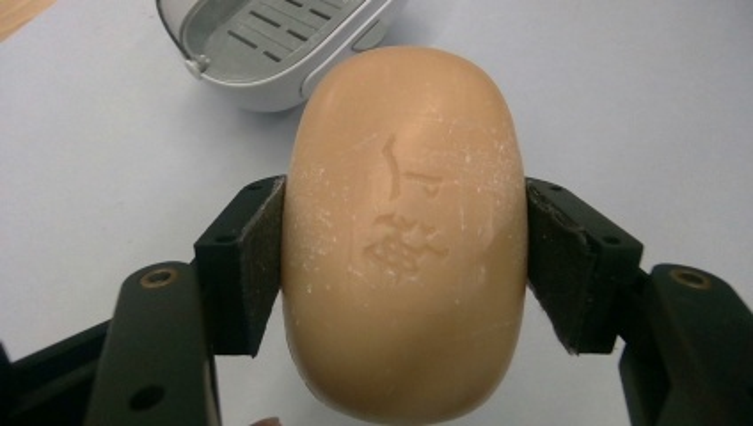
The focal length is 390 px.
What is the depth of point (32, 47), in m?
0.234
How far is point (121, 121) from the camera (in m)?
0.219
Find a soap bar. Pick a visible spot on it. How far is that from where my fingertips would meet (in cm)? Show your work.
Where the fingertips would meet: at (393, 196), depth ~ 10.8 cm
Soap bar: at (404, 217), depth ~ 7.4 cm
Ahead = object depth - fingertip depth = 7.4 - 10.8 = -3.4 cm
Right of the fingertips ~ 0.1 cm
Down from the fingertips ~ 0.5 cm
Total distance = sqrt(ahead**2 + right**2 + down**2) = sqrt((-3.4)**2 + 0.1**2 + 0.5**2) = 3.4 cm
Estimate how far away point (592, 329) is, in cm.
7.4
